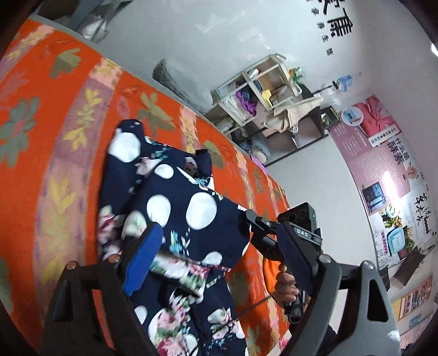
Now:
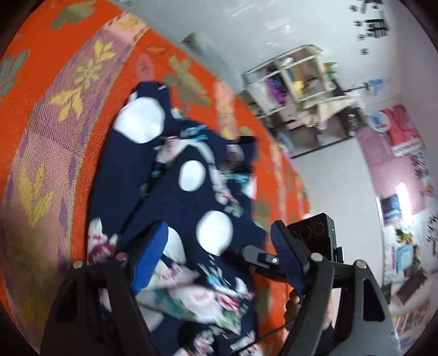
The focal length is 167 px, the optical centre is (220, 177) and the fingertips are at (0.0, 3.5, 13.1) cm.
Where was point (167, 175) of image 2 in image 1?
[146, 182]
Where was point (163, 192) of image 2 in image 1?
[145, 192]
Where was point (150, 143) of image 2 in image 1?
[133, 162]
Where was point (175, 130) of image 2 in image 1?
[148, 152]
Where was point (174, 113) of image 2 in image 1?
[147, 139]
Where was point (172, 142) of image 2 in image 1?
[146, 161]
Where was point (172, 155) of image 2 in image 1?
[148, 169]
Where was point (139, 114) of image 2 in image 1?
[123, 143]
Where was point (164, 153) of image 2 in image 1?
[142, 168]
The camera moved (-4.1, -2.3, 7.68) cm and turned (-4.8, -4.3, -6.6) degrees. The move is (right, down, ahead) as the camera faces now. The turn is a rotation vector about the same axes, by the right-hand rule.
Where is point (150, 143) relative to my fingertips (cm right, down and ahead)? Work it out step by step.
In image 1: (133, 162)
Lens distortion: too large to triangulate
Estimated depth ≈ 13.5 cm
Right of the camera ≈ -6.1 cm
Down from the camera ≈ -2.9 cm
Offset = (right, down, depth) − fingertips = (-6.1, -2.9, 13.5) − (0.0, 3.5, 13.1) = (-6.1, -6.4, 0.4) cm
If I closed now, would that point be between the fingertips? no
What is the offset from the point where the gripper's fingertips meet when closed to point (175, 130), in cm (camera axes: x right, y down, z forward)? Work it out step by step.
In image 1: (148, 152)
Lens distortion: too large to triangulate
Estimated depth ≈ 15.5 cm
Right of the camera ≈ -4.5 cm
Down from the camera ≈ -4.5 cm
Offset = (right, down, depth) − fingertips = (-4.5, -4.5, 15.5) − (0.0, 3.5, 13.1) = (-4.5, -8.0, 2.4) cm
If I closed now, would that point be between the fingertips? no
